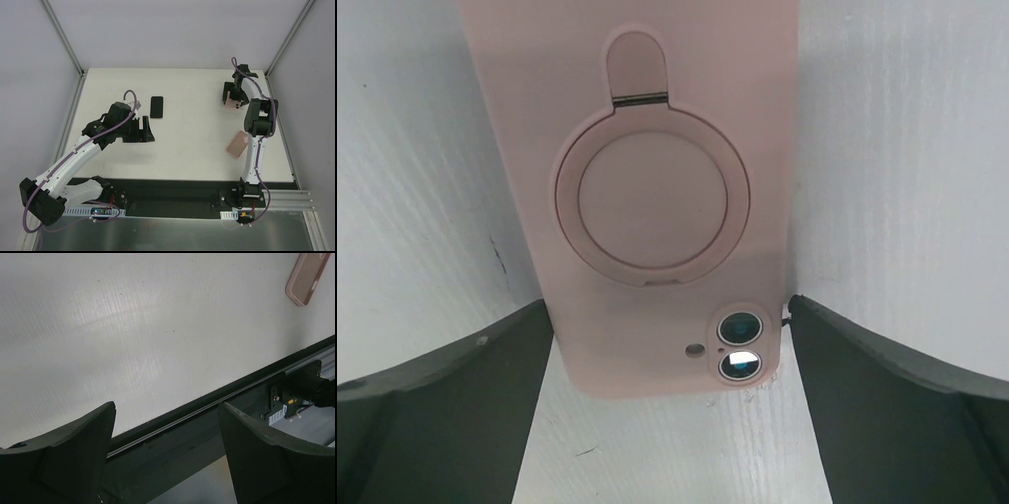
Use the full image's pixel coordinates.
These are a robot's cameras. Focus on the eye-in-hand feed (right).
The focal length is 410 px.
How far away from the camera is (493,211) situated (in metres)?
0.136

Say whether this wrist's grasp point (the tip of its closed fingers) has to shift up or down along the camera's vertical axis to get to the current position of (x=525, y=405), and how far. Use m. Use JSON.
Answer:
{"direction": "down", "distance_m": 0.026}

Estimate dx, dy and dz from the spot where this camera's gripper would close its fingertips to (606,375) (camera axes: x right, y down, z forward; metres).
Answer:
(-0.024, 0.027, 0.003)

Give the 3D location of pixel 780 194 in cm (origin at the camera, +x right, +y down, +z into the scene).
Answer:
(3.1, -1.8, 12.0)

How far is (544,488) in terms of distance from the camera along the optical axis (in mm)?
211

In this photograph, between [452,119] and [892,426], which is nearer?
[892,426]

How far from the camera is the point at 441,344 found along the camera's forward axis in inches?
6.44

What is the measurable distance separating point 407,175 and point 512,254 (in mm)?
40

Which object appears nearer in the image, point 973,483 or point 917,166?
point 973,483

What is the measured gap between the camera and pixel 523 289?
152 millimetres

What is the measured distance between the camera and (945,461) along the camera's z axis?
6.5 cm

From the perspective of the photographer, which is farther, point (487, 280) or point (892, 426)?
point (487, 280)

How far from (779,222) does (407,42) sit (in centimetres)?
11.6

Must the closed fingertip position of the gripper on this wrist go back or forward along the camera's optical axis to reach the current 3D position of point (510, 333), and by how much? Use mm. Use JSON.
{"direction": "back", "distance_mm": 38}

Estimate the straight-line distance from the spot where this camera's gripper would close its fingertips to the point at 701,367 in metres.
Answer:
0.026

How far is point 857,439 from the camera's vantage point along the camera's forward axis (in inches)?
3.74

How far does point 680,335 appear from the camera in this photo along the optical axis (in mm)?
143

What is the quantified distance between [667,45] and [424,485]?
0.107m

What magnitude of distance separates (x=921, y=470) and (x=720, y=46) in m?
0.099

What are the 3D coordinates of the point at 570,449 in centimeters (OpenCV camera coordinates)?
(-5.0, 9.3, 19.6)

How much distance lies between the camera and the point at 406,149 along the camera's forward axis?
0.411 feet

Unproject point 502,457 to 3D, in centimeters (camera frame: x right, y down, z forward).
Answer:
(-4.5, 5.2, 10.6)

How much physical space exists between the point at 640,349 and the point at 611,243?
0.141ft

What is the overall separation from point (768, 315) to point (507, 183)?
0.320 feet

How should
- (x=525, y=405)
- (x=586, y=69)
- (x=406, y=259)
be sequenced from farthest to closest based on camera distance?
(x=406, y=259), (x=525, y=405), (x=586, y=69)

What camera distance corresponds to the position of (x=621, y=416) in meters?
0.186

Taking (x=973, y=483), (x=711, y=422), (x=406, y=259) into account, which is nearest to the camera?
(x=973, y=483)
